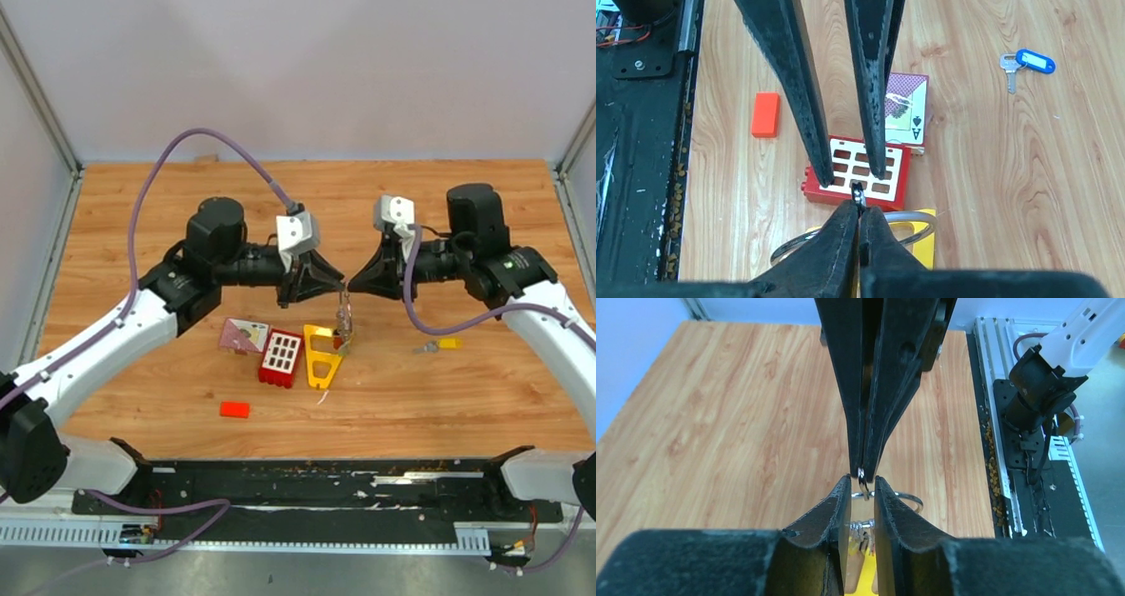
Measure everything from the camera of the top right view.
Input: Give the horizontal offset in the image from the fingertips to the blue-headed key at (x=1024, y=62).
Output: For the blue-headed key at (x=1024, y=62): 17.8cm to the right.
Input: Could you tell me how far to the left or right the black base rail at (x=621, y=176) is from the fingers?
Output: I'd say 26.7cm to the left.
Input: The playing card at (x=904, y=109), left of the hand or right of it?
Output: My answer: right.
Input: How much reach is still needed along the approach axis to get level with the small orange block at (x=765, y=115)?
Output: Approx. 24.4cm.
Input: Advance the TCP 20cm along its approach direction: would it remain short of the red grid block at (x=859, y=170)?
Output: No
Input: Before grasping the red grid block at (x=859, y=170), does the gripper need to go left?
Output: Yes
